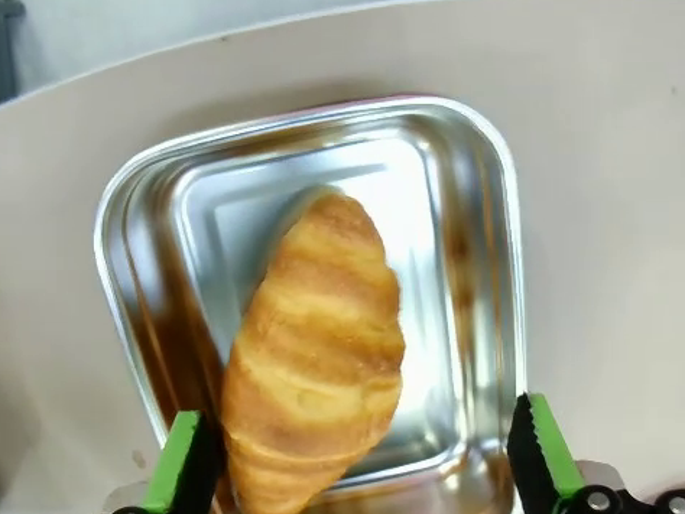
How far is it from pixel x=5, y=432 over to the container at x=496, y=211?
251 mm

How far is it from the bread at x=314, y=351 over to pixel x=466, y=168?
81 mm

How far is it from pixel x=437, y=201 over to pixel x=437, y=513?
137 mm

